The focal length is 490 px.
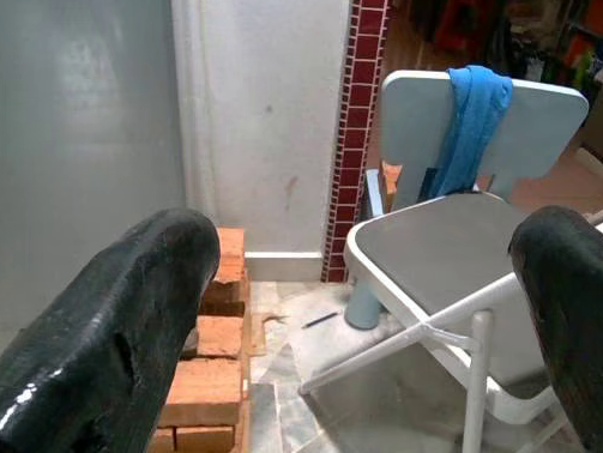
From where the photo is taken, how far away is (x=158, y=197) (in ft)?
2.09

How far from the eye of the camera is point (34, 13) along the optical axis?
1.623ft

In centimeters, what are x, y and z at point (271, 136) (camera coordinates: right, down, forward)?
(-6.4, -19.7, 104.8)

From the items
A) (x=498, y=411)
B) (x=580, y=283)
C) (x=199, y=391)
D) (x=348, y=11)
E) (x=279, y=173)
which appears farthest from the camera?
(x=279, y=173)

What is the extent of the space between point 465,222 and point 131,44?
0.59m

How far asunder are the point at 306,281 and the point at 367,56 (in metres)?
0.59

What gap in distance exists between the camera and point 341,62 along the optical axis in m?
0.98

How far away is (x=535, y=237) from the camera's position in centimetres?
9.1

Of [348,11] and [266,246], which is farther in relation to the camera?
[266,246]

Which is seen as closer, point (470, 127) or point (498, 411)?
point (498, 411)

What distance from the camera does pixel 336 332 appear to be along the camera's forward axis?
1.13 meters

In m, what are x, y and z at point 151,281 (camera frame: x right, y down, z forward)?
(-0.023, 0.008, 0.075)

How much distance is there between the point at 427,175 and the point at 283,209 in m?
0.38

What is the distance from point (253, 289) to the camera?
1232mm

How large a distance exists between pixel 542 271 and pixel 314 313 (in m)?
1.11

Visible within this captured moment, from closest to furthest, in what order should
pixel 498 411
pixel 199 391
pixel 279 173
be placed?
pixel 498 411 < pixel 199 391 < pixel 279 173

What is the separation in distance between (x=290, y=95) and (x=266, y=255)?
41.2 centimetres

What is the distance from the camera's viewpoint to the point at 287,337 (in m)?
1.11

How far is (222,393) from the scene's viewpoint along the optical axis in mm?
771

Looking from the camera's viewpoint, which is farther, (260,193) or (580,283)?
(260,193)

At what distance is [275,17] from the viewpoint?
0.92 metres

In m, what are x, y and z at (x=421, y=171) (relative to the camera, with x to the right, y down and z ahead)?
(0.231, -0.105, 0.916)

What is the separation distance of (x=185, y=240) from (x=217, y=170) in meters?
1.01
